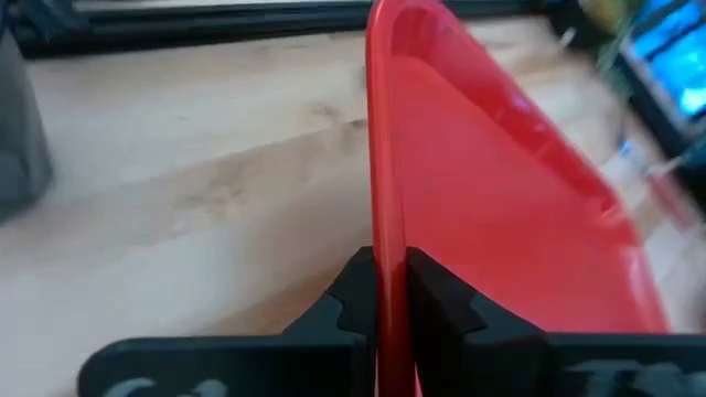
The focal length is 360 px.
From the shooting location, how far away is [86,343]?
185 millimetres

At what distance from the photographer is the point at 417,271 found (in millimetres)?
89

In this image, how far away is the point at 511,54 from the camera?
0.47m

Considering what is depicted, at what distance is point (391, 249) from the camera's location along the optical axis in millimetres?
96

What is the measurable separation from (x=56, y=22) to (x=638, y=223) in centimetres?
61.7

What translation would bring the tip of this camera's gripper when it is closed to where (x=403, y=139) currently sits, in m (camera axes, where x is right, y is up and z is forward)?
(0.010, 0.046, 0.046)

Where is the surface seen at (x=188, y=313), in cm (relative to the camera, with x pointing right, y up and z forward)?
(-10.0, -6.6, 21.0)

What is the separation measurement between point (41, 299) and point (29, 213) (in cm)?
4.9

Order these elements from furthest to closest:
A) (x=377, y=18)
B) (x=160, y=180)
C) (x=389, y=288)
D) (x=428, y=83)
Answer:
(x=160, y=180), (x=428, y=83), (x=377, y=18), (x=389, y=288)

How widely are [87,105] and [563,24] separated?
0.62 metres

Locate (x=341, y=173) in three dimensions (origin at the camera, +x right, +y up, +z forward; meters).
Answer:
(-0.012, 0.023, 0.290)

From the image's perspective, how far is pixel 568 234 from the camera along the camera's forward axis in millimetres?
246

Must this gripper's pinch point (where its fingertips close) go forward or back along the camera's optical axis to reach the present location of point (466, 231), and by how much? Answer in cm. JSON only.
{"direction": "forward", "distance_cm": 5.5}

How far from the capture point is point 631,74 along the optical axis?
22.95 inches

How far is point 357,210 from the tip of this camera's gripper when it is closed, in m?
0.18

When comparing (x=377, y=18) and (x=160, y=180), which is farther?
(x=160, y=180)

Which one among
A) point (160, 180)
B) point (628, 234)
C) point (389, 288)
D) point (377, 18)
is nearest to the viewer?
point (389, 288)

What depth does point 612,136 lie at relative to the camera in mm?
513

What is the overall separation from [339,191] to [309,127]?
0.06m

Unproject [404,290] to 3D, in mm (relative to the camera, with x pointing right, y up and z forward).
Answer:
(12, -23, 93)

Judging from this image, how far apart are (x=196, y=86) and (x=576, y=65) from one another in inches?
21.77

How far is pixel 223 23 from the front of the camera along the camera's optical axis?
281mm

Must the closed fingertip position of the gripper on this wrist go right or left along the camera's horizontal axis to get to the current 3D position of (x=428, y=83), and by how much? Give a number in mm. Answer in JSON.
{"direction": "right", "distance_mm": 27}

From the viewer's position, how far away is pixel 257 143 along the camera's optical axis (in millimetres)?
269

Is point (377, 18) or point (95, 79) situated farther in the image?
point (95, 79)

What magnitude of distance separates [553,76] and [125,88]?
51.8 cm

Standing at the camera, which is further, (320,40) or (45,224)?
(320,40)
